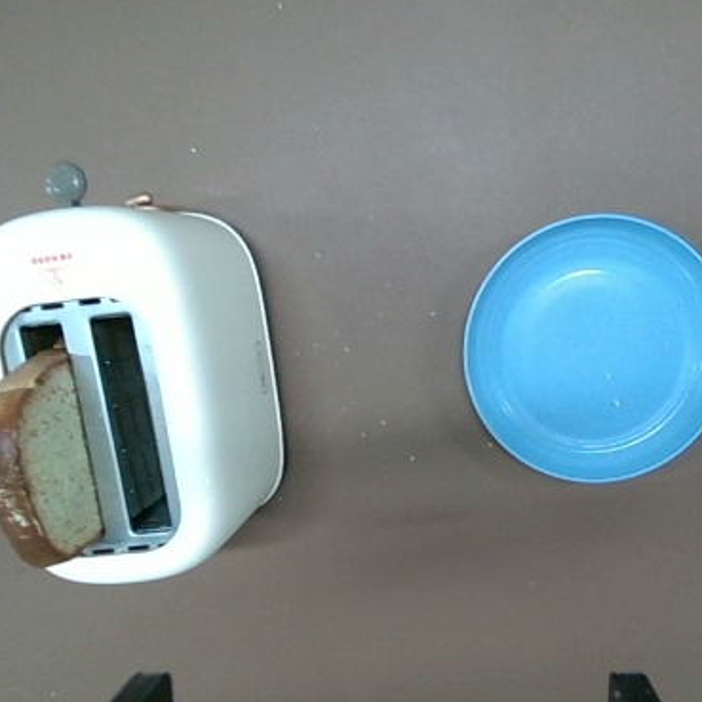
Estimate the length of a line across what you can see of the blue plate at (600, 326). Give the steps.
Physical size: about 19.8 cm
Edges: (599, 215), (599, 482)
Size in pixels = 482 - 215 = 267 px
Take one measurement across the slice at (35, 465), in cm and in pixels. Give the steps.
Physical size: about 10.4 cm
Edges: (16, 370), (56, 563)
Size in pixels = sqrt((56 - 16)^2 + (563 - 370)^2) = 197 px
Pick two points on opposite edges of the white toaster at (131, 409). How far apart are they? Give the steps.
Physical size: about 21.6 cm
Edges: (98, 208), (160, 577)
Size in pixels = sqrt((160 - 98)^2 + (577 - 208)^2) = 374 px
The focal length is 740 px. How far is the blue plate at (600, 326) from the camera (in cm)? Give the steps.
Depth = focal length * physical size / size in pixels = 740 * 19.8 / 267 = 54.9 cm
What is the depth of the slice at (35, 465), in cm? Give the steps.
Depth = focal length * physical size / size in pixels = 740 * 10.4 / 197 = 39.1 cm
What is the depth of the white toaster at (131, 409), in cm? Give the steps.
Depth = focal length * physical size / size in pixels = 740 * 21.6 / 374 = 42.7 cm
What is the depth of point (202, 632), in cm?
62.3
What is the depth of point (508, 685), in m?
0.622
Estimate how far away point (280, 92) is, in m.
0.537
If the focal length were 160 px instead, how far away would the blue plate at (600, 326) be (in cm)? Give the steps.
Depth = focal length * physical size / size in pixels = 160 * 19.8 / 267 = 11.9 cm
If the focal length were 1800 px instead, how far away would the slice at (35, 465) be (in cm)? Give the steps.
Depth = focal length * physical size / size in pixels = 1800 * 10.4 / 197 = 95.0 cm
